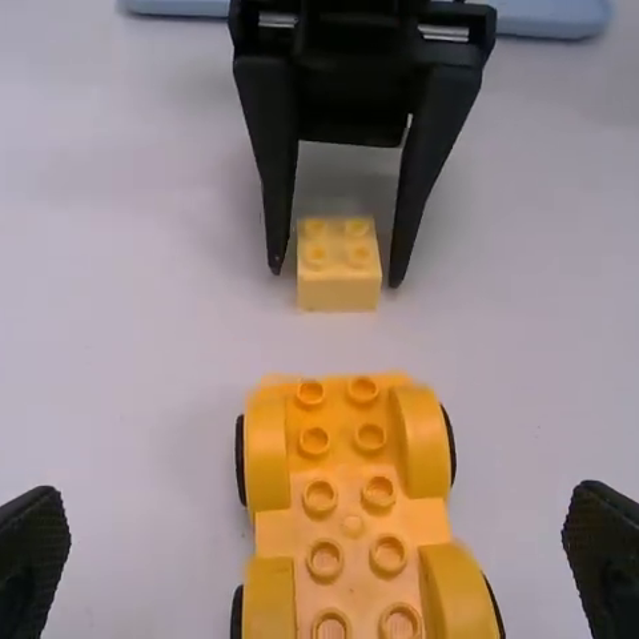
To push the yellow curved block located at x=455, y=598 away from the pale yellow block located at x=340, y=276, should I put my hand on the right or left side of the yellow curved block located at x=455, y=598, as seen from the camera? Left.
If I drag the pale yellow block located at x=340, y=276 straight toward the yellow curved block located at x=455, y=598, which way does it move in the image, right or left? Right.
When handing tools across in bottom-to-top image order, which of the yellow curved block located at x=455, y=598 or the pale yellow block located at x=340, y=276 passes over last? The pale yellow block.
